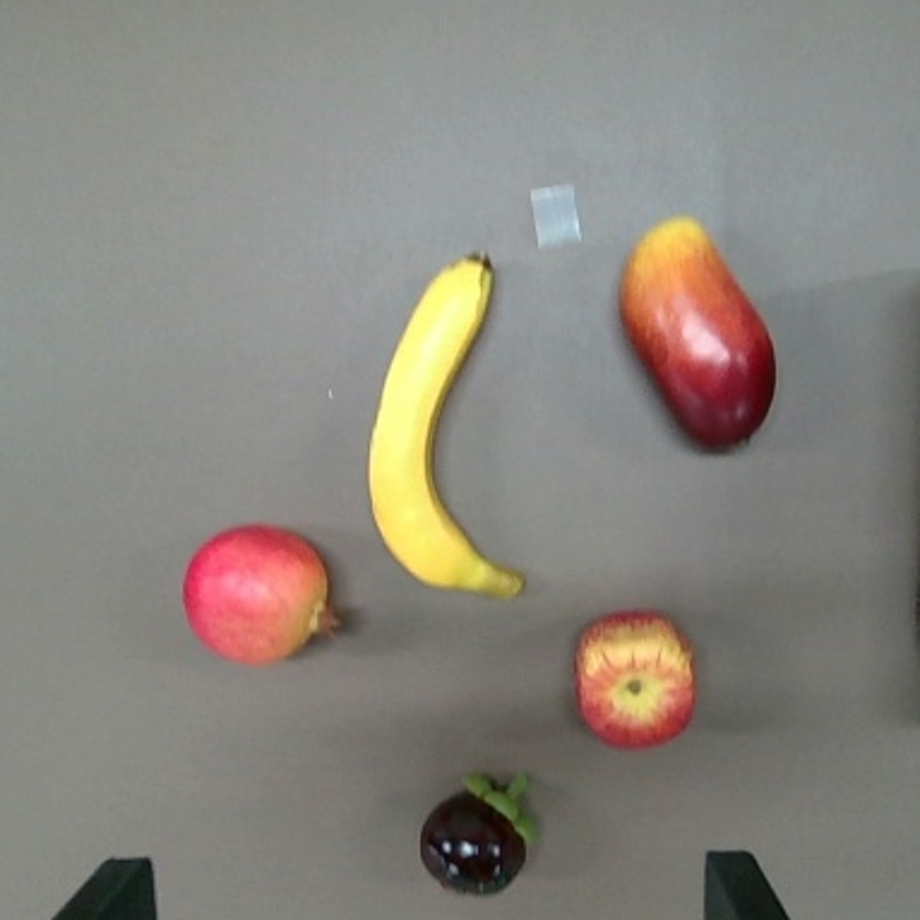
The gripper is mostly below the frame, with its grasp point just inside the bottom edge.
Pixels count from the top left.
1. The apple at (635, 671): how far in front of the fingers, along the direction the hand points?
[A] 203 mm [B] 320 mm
[B]
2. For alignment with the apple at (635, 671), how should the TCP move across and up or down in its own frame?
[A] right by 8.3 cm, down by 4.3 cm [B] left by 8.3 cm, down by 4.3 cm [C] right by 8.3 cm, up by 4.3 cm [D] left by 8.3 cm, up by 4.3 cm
[A]
